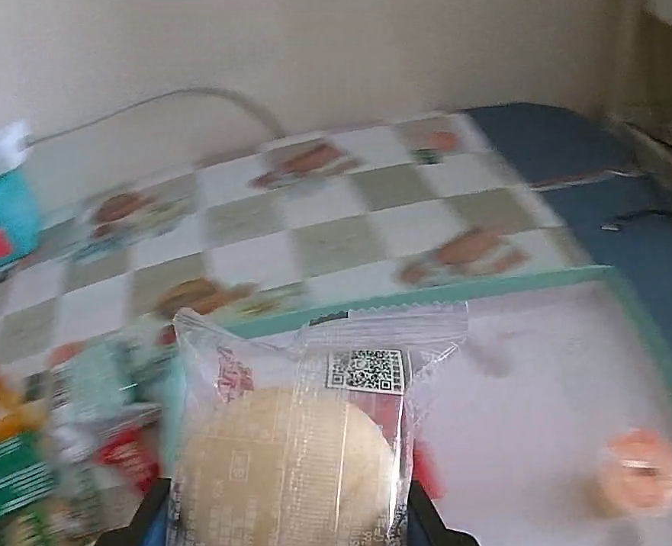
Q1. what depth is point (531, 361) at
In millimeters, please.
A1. 269 mm

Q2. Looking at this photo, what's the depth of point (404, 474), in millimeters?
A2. 96 mm

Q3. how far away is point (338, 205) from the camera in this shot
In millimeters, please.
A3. 395 mm

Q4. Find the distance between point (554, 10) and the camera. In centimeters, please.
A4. 46.2 cm

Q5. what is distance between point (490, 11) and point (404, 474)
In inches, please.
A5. 20.6 in

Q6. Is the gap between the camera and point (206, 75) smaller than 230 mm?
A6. No

